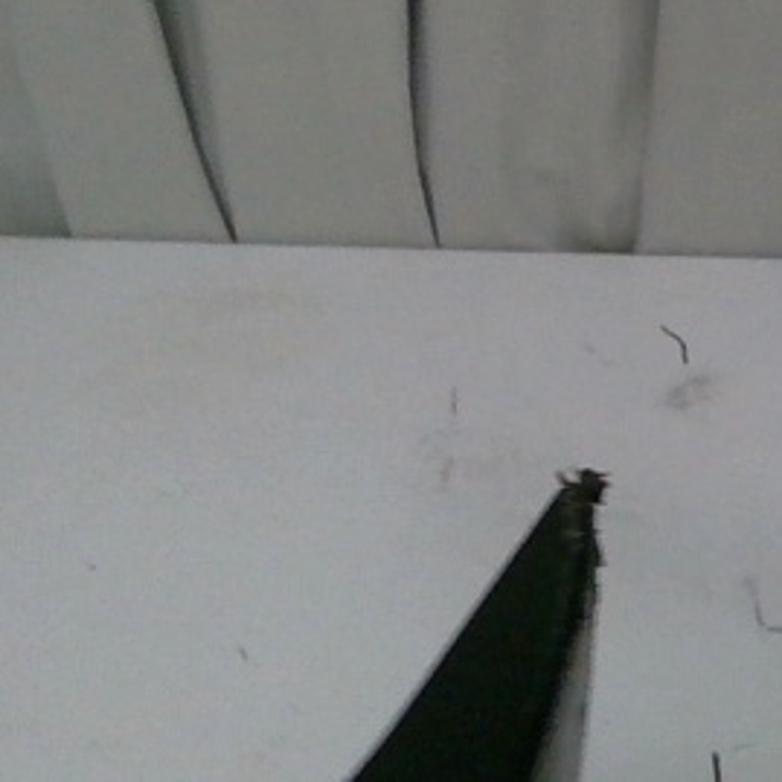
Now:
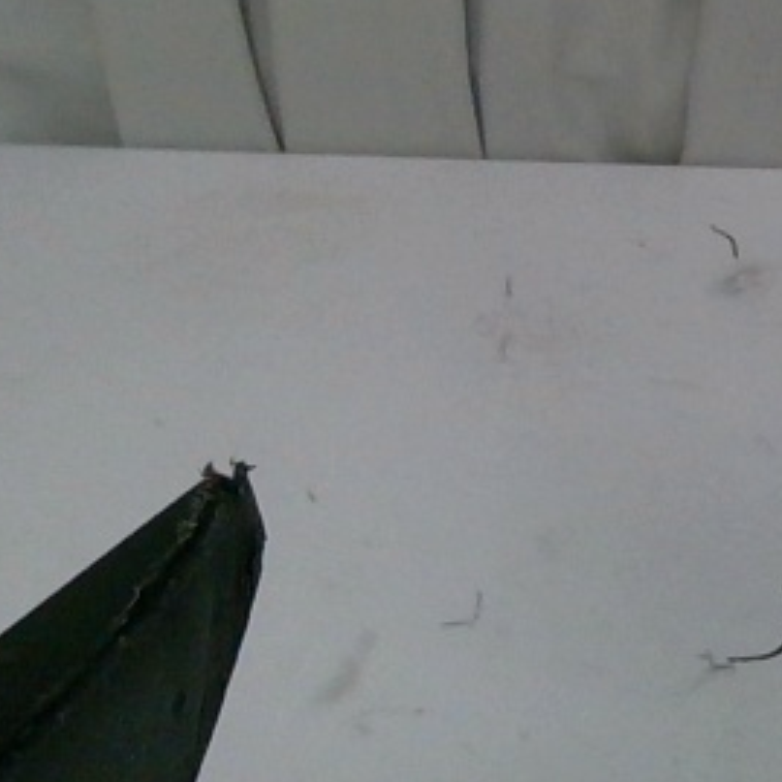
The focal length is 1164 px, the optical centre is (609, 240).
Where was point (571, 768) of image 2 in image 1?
out of view
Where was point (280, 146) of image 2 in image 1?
[231, 236]
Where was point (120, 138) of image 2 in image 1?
[69, 227]
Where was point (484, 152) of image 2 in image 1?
[436, 241]
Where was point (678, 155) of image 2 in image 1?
[632, 244]
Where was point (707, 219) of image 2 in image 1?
[659, 317]
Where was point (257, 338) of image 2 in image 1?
[197, 465]
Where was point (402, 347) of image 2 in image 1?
[343, 473]
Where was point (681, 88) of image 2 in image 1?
[633, 181]
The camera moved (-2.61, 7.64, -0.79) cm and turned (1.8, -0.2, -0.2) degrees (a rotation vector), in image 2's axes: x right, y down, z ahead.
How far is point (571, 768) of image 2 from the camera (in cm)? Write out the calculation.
Match in image 1: out of view, so can't triangulate
Depth: about 36.3 cm
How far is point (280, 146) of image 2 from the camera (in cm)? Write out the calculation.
Match in image 1: (231, 236)
Lens distortion: small
Corrected for the turn = (231, 236) rotated by (-1.8, 0.2, 0.2) degrees = (235, 271)
Parallax in y = 271 - 146 = 125 px
Pixels from centre = 271 - 240 = 31 px
Depth = (focal length * move down - pixels from centre * move ahead) / parallax = (1164 * 7.64 - 31 * (-0.79)) / 125 = (8892.96 - (-24.49)) / 125 = 8917.45 / 125 = 71.3 cm
